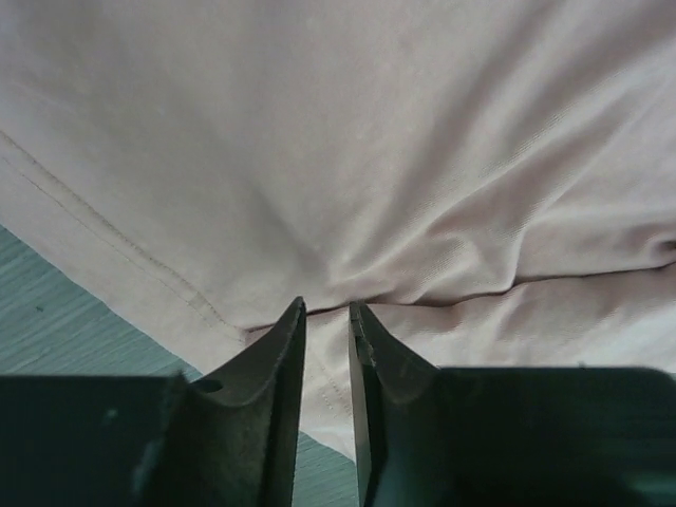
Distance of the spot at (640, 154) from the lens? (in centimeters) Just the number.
14.5
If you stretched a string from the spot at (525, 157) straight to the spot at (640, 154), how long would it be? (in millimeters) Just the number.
44
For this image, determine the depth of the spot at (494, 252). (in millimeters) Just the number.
158
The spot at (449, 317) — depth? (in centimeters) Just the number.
16.9
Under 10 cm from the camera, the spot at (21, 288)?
No
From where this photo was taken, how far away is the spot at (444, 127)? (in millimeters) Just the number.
134
